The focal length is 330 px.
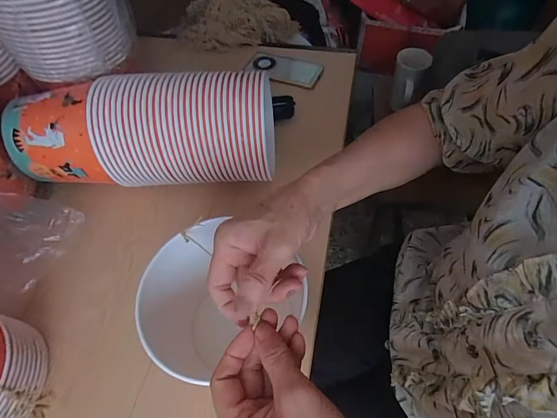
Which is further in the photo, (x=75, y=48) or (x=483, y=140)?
(x=75, y=48)

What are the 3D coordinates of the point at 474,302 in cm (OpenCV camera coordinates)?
(16.8, 8.0, 26.8)

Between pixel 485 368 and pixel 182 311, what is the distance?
31.5 centimetres

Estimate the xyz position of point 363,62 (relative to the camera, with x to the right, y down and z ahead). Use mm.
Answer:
(334, -572, 1254)

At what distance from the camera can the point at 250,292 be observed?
26.3cm

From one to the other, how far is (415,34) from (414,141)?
39.93 inches

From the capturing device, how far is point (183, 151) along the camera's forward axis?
0.51 meters

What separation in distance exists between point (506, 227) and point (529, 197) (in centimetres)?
3.0

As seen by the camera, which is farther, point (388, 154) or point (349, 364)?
point (349, 364)

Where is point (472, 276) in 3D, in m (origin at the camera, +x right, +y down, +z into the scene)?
(0.178, 0.062, 0.286)

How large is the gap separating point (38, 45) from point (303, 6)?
0.79 metres

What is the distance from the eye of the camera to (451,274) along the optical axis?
34.0 centimetres

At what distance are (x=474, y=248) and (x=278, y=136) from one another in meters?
0.77

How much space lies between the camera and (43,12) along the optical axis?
446 mm

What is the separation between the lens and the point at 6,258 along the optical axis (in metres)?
0.45

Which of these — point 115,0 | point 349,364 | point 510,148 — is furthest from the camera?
point 115,0

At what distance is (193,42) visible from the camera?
751 millimetres

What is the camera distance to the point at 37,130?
0.47 m

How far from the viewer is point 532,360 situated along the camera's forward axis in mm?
220

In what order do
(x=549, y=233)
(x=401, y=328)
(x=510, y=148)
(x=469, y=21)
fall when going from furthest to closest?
(x=469, y=21)
(x=401, y=328)
(x=510, y=148)
(x=549, y=233)

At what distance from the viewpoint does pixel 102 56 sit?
1.667ft

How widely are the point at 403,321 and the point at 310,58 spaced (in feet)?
1.96

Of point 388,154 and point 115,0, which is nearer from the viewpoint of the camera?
point 388,154
